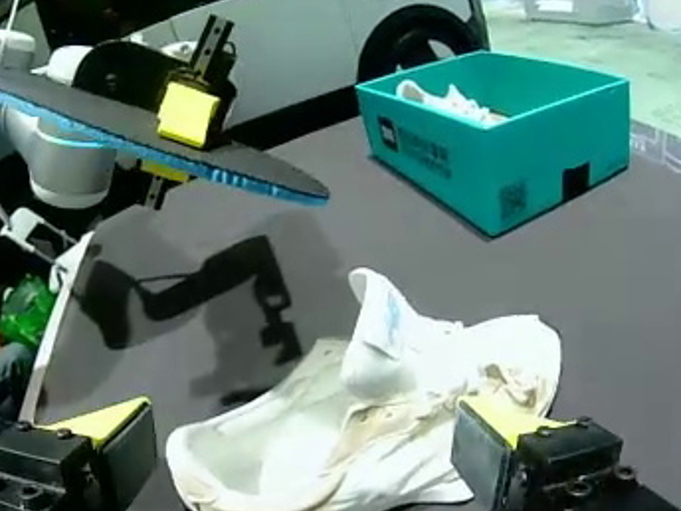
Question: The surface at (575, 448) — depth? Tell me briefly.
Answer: The distance from the camera to the surface at (575, 448) is 6.9 cm.

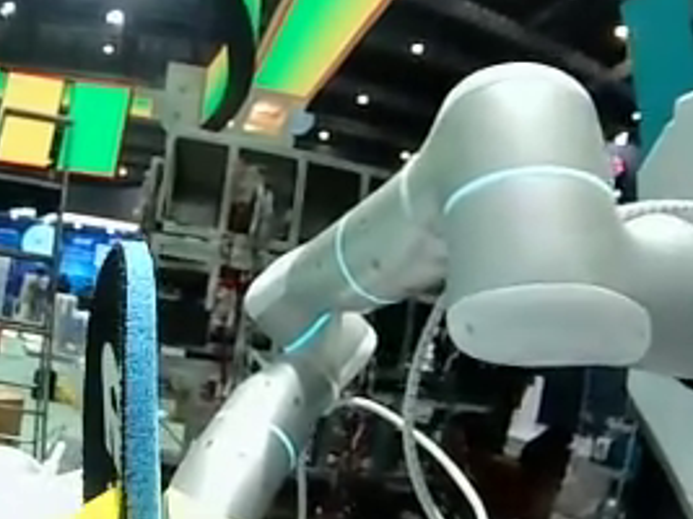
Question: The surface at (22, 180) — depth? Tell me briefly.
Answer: The distance from the camera to the surface at (22, 180) is 204.1 cm.

